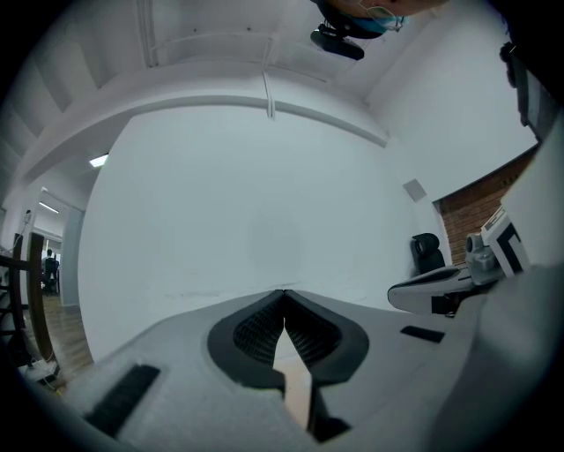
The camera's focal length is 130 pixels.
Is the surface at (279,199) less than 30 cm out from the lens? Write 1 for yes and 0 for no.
0
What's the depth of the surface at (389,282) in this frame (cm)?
It's roughly 61.2 cm from the lens.
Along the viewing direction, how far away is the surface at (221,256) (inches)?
That's 17.1 in.
